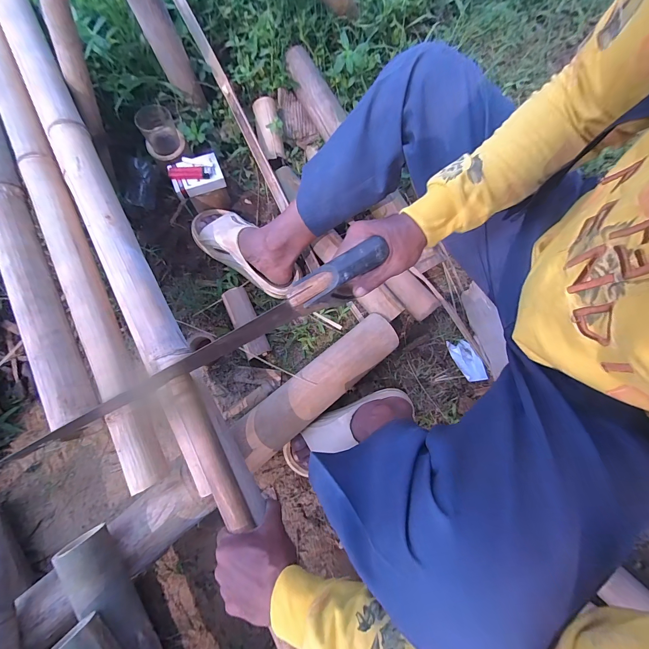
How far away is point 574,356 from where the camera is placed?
0.268 meters

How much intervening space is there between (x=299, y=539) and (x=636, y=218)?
664 mm

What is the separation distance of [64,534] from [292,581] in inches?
20.97

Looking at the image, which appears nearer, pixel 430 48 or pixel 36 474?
pixel 430 48

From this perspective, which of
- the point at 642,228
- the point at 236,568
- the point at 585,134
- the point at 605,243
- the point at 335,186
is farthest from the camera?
the point at 335,186

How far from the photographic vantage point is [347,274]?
0.350 metres

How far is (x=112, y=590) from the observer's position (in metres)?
0.409

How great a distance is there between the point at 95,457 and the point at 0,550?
0.693ft

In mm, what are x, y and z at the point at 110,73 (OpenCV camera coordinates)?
(-430, -503, 634)

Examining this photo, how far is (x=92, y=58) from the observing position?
1.974 feet

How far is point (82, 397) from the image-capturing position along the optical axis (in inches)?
17.52

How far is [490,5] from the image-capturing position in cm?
80.0

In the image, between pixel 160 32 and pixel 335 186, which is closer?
pixel 335 186

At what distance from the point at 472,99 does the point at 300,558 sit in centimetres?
78.3

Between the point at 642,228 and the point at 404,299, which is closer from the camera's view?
the point at 642,228

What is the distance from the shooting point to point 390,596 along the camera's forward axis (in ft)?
0.704

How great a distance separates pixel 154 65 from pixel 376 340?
765 millimetres

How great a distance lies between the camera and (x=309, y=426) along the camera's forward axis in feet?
1.947

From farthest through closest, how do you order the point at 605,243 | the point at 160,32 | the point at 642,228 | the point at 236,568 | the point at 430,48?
the point at 160,32 > the point at 430,48 > the point at 236,568 > the point at 605,243 > the point at 642,228

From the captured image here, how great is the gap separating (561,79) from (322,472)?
1.625 feet

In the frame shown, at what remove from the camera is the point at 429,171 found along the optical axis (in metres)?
0.449

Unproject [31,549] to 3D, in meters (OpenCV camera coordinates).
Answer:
(-0.540, 0.415, 0.583)

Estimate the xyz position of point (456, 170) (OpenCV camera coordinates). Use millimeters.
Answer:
(151, -176, 362)
